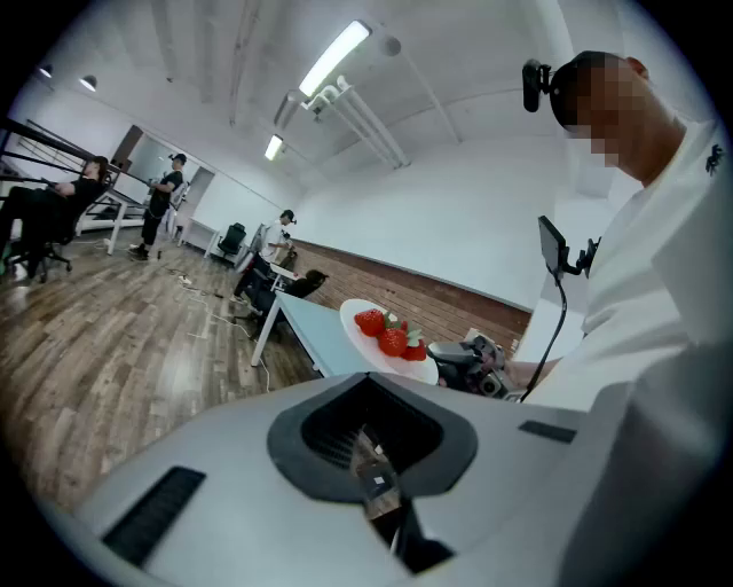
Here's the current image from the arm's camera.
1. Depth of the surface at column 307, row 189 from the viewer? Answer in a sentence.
In this image, the depth of the surface at column 307, row 189 is roughly 4.119 meters.
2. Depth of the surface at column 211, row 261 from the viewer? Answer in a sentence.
In this image, the depth of the surface at column 211, row 261 is roughly 3.087 meters.
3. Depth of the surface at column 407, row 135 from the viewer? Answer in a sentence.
In this image, the depth of the surface at column 407, row 135 is roughly 1.732 meters.
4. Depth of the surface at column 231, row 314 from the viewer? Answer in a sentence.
In this image, the depth of the surface at column 231, row 314 is roughly 1.862 meters.
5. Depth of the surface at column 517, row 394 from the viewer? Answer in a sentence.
In this image, the depth of the surface at column 517, row 394 is roughly 0.186 meters.
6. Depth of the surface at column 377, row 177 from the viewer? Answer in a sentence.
In this image, the depth of the surface at column 377, row 177 is roughly 2.148 meters.
